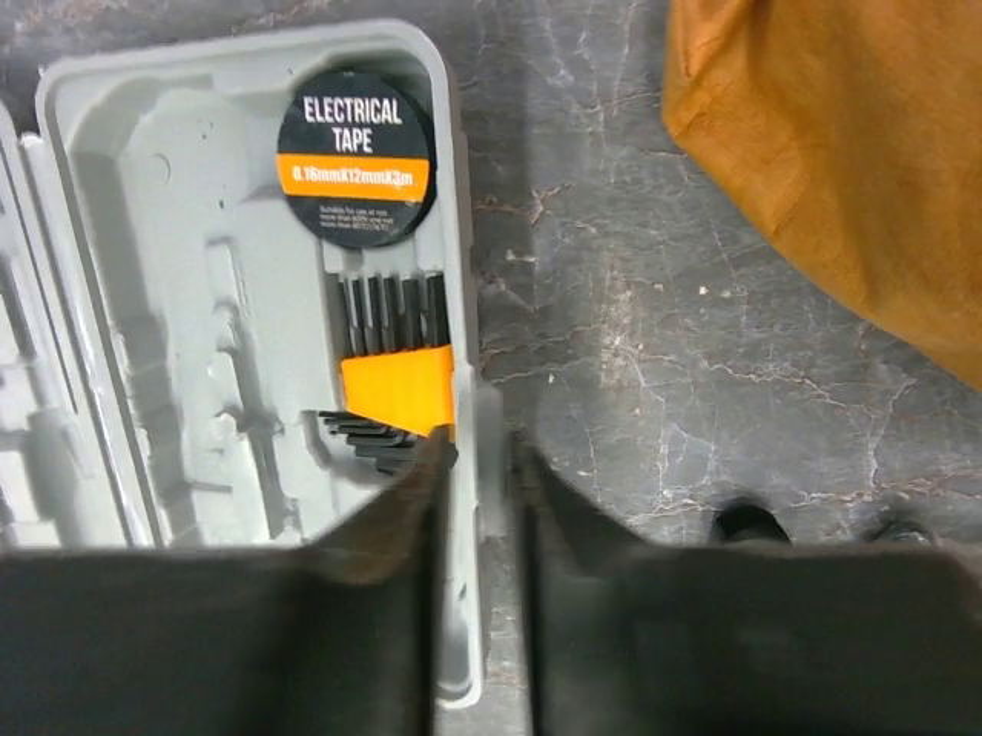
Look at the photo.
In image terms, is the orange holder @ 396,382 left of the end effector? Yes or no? Yes
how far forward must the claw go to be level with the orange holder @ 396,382 About 2.6 centimetres
